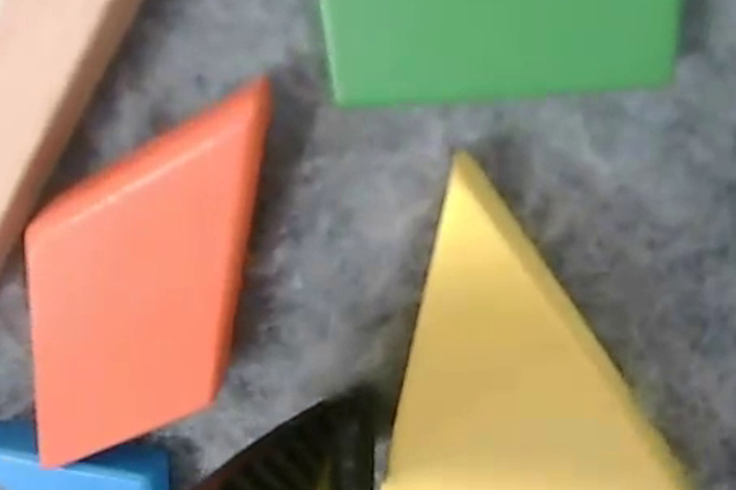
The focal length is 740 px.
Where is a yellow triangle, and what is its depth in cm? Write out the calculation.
Pixel: (530, 471)
Edge pixels: (404, 389), (667, 448)
Apparent size = √((667 − 404)² + (448 − 389)²) = 270 px
Real size ≈ 4.2 cm
Distance from the camera = focal length × real size ÷ apparent size = 740 × 4.2 ÷ 270 = 11.5 cm
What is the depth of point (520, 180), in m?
0.094
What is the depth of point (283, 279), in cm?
10.5
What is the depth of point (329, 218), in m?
0.099
